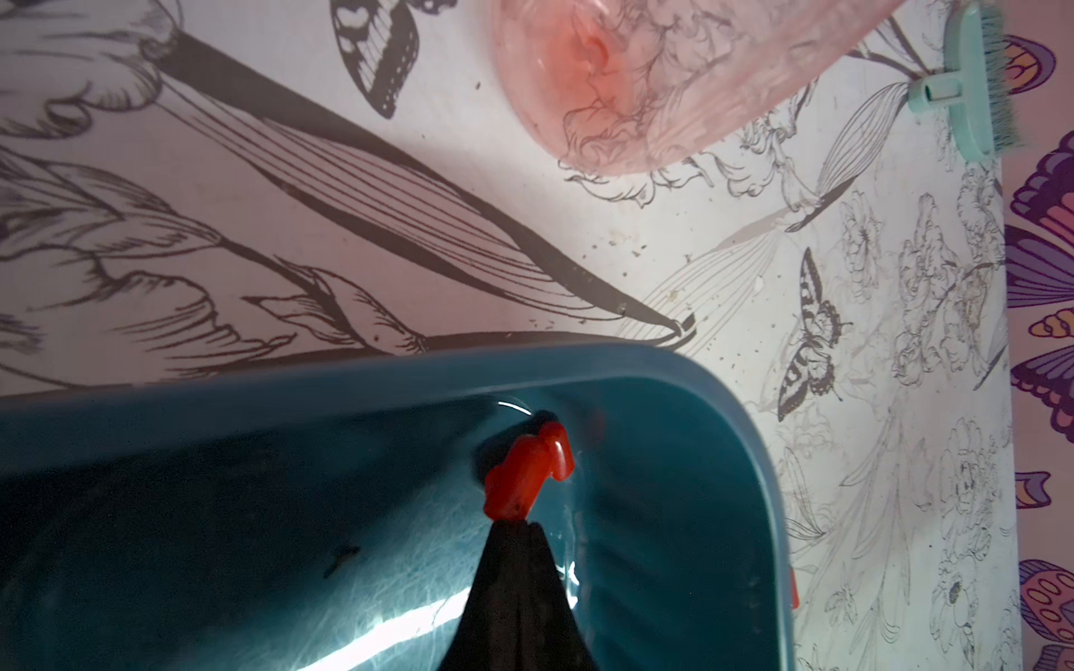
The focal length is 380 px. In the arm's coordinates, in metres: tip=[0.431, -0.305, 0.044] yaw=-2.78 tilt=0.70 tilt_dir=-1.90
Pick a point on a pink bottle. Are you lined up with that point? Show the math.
Pink bottle: pixel (632, 80)
Going straight down, the gripper lands at: (483, 509)
Gap right in the picture ≈ 0.055 m
Gap up in the picture ≈ 0.139 m
Picture right, in the arm's axes = (cos(yaw), sin(yaw)) = (cos(-2.78), sin(-2.78)) = (-0.935, -0.354)
Picture up, in the arm's axes = (-sin(yaw), cos(yaw)) = (0.354, -0.935)
Move = gap right * picture right + gap up * picture up = 0.055 * (-0.935, -0.354) + 0.139 * (0.354, -0.935) = (-0.002, -0.149) m
Target = tip + move = (0.431, -0.305) + (-0.002, -0.149) = (0.429, -0.454) m
Length of the move = sqrt((-0.002)^2 + (-0.149)^2) = 0.149 m
Lined up (within 0.02 m)? 0.149 >= 0.02, so no
